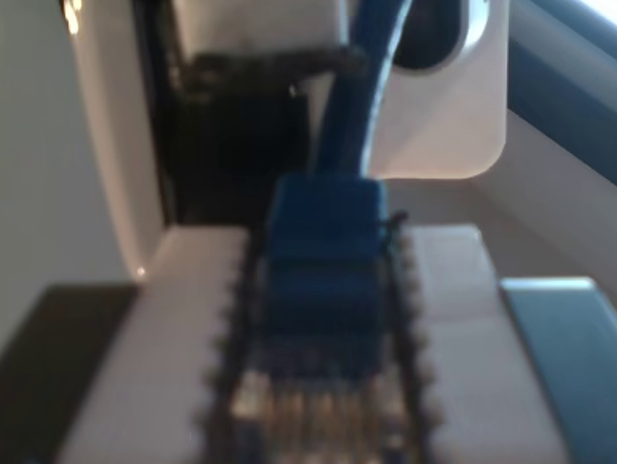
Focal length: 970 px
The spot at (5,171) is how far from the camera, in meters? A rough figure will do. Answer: 1.69 meters
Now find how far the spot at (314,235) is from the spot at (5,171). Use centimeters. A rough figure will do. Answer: 167 centimeters
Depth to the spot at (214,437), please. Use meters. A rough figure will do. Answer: 0.08 meters
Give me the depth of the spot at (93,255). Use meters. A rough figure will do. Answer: 1.72 meters
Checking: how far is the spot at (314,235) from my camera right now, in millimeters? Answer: 110 millimeters
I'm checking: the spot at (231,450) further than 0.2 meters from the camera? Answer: No
